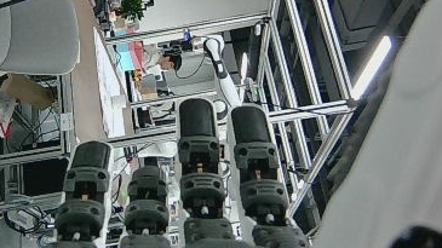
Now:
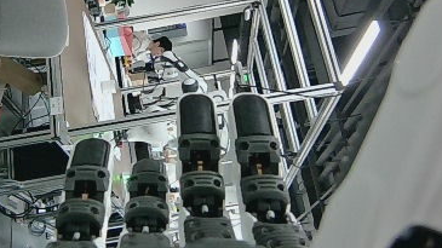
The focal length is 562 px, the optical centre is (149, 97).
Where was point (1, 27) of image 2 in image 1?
[13, 43]
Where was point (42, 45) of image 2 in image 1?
[53, 61]
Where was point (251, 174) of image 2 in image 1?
moved
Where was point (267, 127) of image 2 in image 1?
moved
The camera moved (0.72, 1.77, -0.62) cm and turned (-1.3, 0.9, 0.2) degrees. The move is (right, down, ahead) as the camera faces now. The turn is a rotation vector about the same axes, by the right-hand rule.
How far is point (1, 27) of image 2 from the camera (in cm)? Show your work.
Match in image 1: (13, 43)
Lens distortion: small
With the camera's turn undone = (13, 43) rotated by (1.3, -0.9, -0.2) degrees = (3, 30)
Shift in y = 30 - 27 = 3 px, too small to triangulate
Estimated depth ~ 197.4 cm
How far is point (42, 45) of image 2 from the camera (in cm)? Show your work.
Match in image 1: (53, 61)
Lens distortion: small
With the camera's turn undone = (53, 61) rotated by (1.3, -0.9, -0.2) degrees = (44, 48)
Shift in y = 48 - 45 = 3 px, too small to triangulate
Estimated depth ~ 196.3 cm
